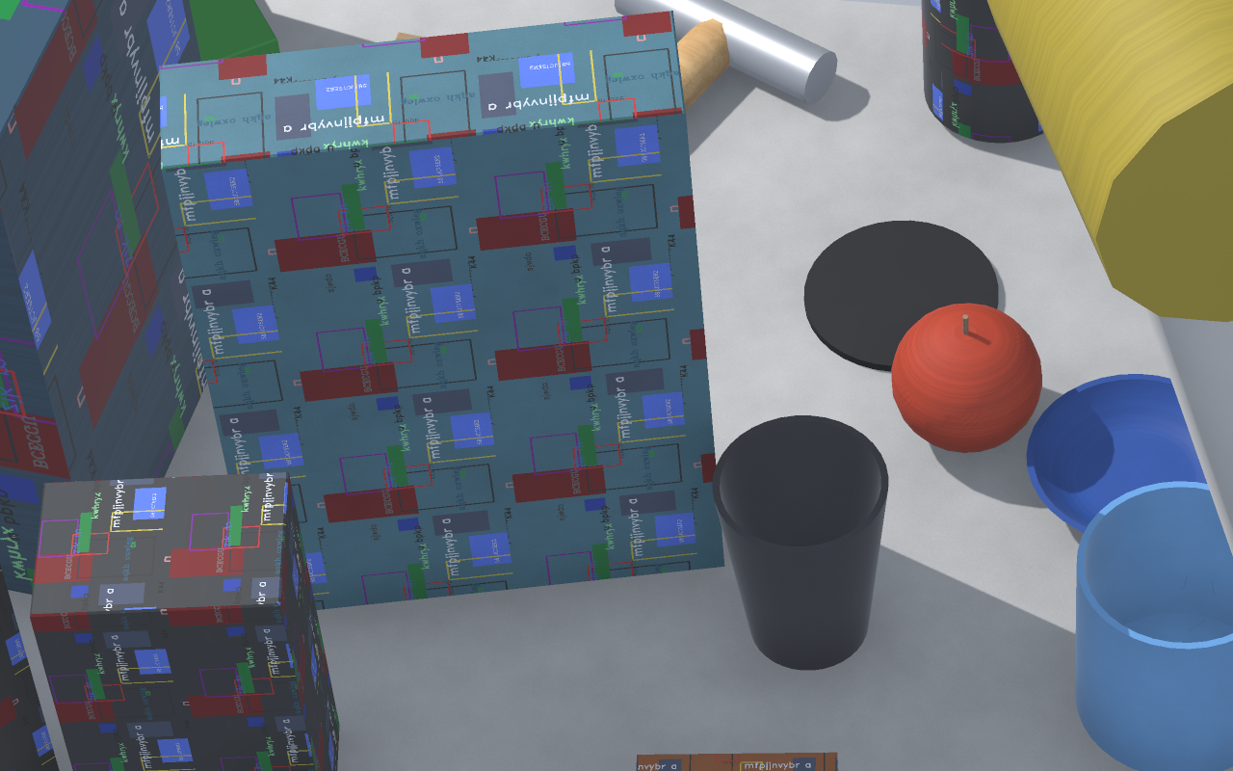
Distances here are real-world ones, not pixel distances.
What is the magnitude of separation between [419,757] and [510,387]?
165mm

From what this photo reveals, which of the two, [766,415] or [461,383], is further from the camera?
[766,415]

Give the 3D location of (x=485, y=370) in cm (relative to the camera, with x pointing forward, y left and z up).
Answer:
(179.7, 5.3, 0.6)

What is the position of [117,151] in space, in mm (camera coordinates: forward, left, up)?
(1835, 205, 96)

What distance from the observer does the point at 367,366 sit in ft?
5.873

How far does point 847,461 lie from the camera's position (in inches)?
72.47

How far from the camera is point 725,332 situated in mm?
1993

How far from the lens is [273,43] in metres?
2.088

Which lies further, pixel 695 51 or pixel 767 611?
pixel 695 51

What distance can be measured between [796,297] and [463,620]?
0.745 ft

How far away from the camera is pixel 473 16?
213.4cm

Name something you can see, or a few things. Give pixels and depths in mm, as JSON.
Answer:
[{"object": "cup", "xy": [803, 507], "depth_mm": 1868}, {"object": "coaster", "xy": [891, 286], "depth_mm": 1998}]

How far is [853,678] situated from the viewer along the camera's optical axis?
186.4 centimetres

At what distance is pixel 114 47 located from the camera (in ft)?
5.942

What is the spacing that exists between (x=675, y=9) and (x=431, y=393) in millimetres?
355

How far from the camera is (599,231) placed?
68.52 inches

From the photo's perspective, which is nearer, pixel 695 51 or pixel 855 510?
pixel 855 510

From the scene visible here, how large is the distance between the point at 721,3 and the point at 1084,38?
2.761 feet
